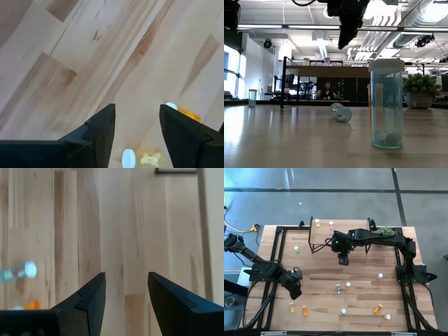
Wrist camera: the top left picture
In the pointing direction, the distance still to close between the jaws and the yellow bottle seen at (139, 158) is 8.2 cm.
